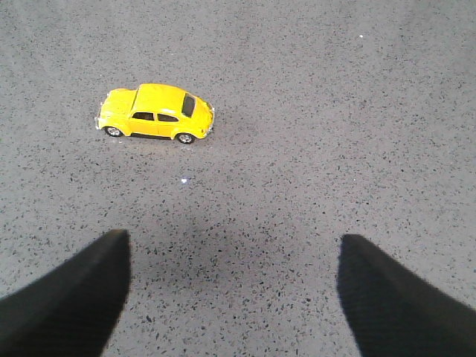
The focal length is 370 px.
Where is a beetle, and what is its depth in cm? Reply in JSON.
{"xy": [155, 113], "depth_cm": 32.6}
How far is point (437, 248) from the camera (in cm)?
30.1
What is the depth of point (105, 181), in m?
0.326
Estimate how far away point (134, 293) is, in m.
0.275
